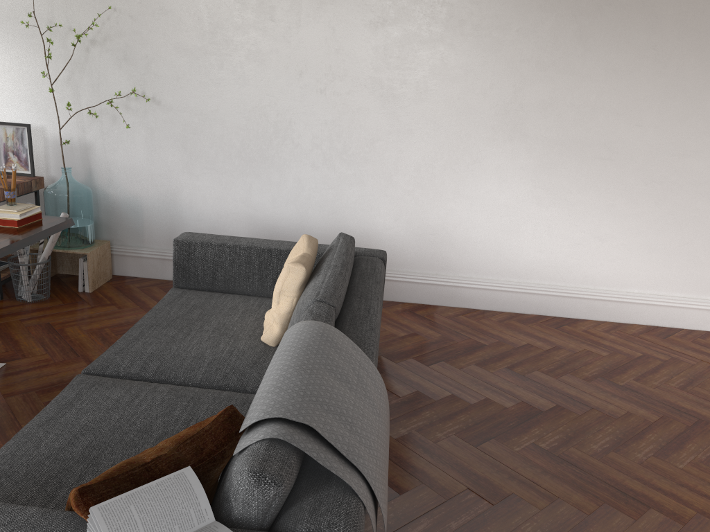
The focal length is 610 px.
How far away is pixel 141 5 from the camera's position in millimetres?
4189

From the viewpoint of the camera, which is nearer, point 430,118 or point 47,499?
point 47,499

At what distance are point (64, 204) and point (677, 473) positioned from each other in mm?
3995

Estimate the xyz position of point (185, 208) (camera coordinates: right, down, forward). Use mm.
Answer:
(-1273, -530, 4614)

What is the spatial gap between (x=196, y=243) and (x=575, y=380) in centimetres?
236

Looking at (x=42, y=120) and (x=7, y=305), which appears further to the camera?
(x=42, y=120)

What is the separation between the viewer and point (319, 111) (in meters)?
4.32

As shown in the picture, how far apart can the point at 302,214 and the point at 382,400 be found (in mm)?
2703

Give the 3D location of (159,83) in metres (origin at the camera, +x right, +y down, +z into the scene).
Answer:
(-1.38, -1.39, 4.34)

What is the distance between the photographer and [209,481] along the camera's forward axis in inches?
59.5

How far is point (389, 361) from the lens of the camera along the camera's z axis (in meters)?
3.69

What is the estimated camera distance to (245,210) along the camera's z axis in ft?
15.0

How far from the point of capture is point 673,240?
4432mm

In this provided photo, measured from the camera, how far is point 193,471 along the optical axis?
1.47m

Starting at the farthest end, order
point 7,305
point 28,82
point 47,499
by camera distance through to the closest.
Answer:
point 28,82 > point 7,305 > point 47,499

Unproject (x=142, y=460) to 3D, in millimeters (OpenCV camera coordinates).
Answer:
(-505, 430, 1460)

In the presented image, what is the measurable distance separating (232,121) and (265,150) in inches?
12.0

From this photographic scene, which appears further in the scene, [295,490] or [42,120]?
[42,120]

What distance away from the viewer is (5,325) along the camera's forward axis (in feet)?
12.3

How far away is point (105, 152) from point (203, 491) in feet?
12.4

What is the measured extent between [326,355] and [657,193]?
134 inches

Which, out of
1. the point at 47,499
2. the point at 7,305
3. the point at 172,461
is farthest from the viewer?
the point at 7,305

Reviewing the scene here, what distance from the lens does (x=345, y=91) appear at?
14.0ft
